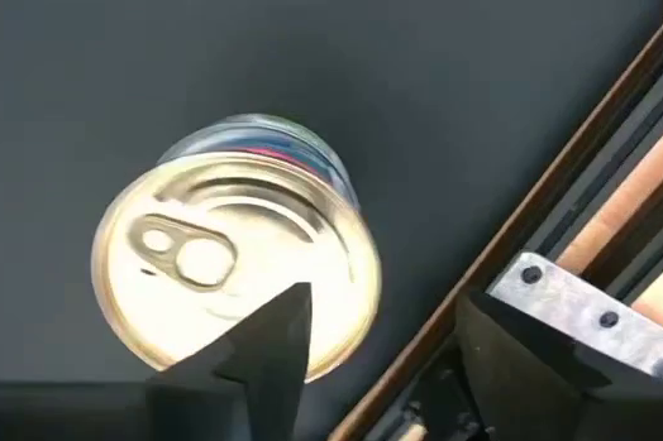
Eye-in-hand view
Prompt: In the wrist camera's image, what's the vertical gap between the can and the gripper's pointing direction in mm? Roughly is fine. Count down as positive.
Response: -17

Prompt: lateral delta fingertips to the can
Measure in mm. Roughly is fine. Positive means right.
Response: -42

Prompt: How far does the can lie from the point of view of this shot in mm? Roughly is fine.
Response: 113

